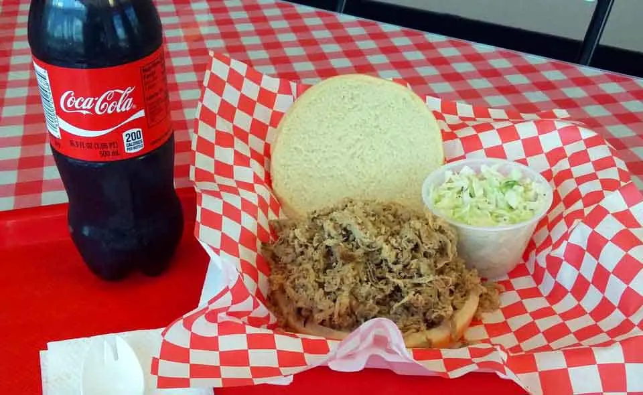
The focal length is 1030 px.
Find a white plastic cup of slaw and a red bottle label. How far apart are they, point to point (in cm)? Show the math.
White plastic cup of slaw: pixel (497, 238), depth ~ 57.2 cm
Red bottle label: pixel (106, 108), depth ~ 51.1 cm
Gap across the image ~ 21.6 cm
Depth gap = 57.2 - 51.1 = 6.1 cm
Straight-line distance = sqrt(gap across the image**2 + depth gap**2) = sqrt(21.6**2 + 6.1**2) = 22.4 cm
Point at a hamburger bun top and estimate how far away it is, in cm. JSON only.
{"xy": [354, 145], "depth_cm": 64.1}
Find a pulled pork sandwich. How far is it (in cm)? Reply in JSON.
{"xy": [373, 274], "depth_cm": 53.7}
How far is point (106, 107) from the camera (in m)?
0.51
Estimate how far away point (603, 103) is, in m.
0.78
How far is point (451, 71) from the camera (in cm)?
82.0
